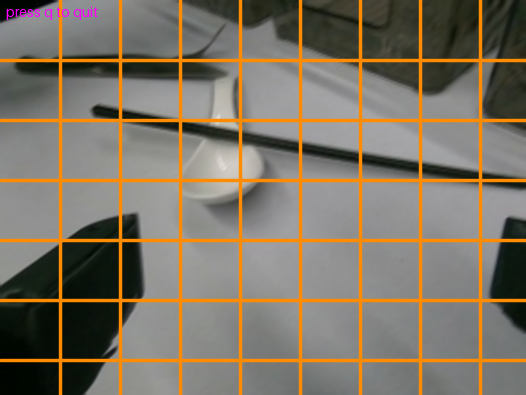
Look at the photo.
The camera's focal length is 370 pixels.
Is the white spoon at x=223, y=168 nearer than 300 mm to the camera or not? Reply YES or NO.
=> YES
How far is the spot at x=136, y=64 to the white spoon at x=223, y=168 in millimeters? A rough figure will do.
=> 161 mm
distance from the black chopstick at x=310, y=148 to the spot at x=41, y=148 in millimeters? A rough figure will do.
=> 192 mm
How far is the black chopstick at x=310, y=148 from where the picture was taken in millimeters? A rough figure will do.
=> 192 mm
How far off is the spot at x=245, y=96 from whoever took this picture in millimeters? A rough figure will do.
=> 248 mm
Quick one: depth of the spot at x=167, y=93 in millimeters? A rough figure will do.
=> 273 mm
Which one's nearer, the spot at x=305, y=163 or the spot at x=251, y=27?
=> The spot at x=305, y=163
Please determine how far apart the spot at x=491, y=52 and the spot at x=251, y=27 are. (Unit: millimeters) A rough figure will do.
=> 188 mm
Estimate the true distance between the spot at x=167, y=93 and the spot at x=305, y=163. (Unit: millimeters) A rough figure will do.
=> 136 mm
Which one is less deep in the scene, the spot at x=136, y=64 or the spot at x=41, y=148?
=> The spot at x=41, y=148
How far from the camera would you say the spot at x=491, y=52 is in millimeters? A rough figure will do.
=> 221 mm
